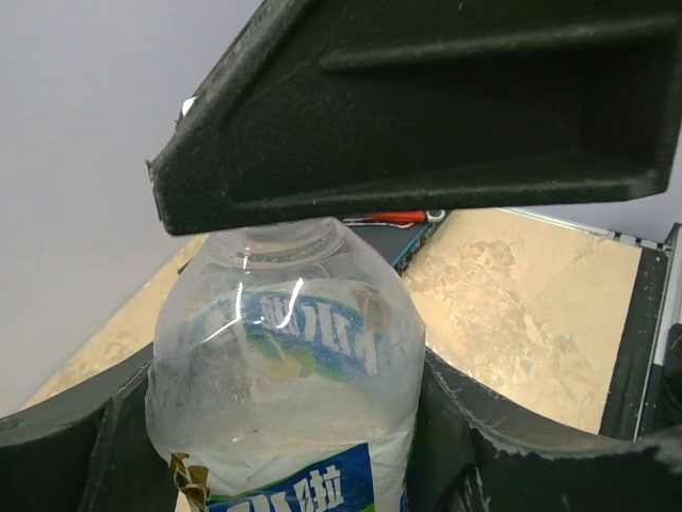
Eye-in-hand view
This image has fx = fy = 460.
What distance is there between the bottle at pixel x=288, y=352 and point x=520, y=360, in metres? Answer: About 0.598 metres.
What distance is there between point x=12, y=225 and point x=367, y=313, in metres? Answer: About 0.647 metres.
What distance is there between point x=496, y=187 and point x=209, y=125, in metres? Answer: About 0.044 metres.
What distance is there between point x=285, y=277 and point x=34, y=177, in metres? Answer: About 0.632 metres.
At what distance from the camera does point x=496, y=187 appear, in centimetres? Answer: 6.7 centimetres, roughly.
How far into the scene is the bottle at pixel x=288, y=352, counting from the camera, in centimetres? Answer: 9.0 centimetres or so.
